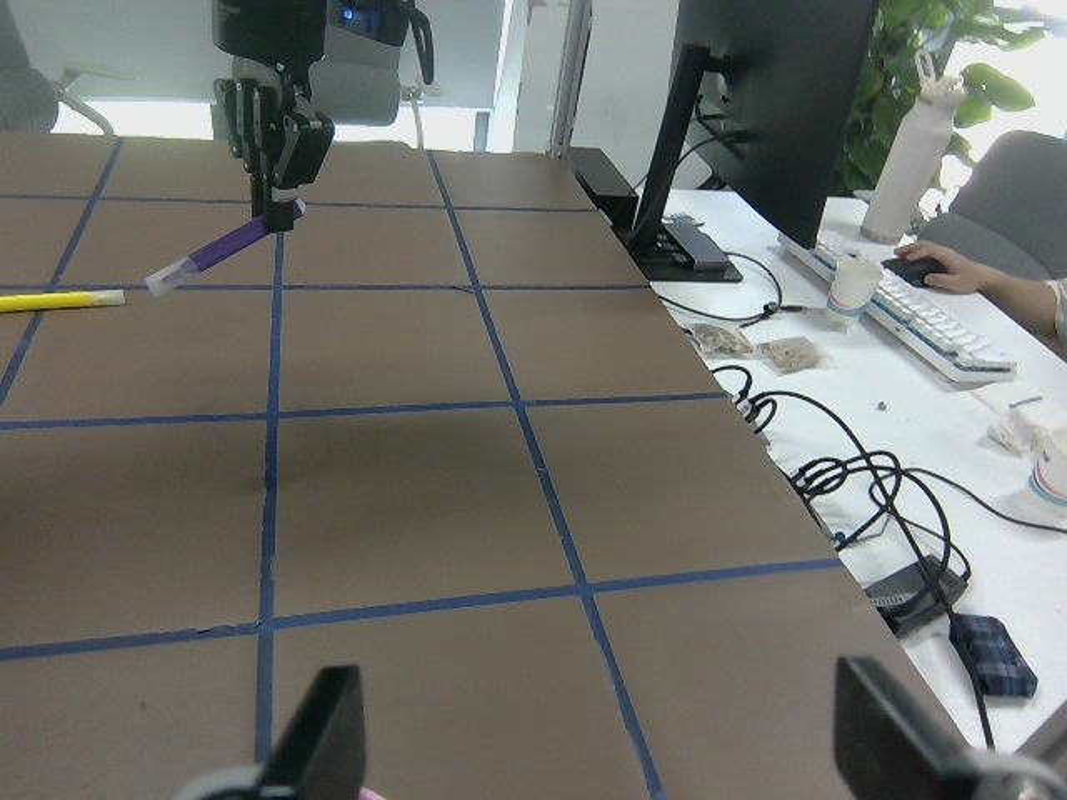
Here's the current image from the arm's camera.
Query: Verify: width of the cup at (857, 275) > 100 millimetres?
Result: no
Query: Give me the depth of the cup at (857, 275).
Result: roughly 116.3 centimetres
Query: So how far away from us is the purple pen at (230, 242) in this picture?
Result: roughly 57.9 centimetres
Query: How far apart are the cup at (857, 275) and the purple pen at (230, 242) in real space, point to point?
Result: roughly 92.1 centimetres
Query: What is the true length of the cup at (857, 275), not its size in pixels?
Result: roughly 10.2 centimetres
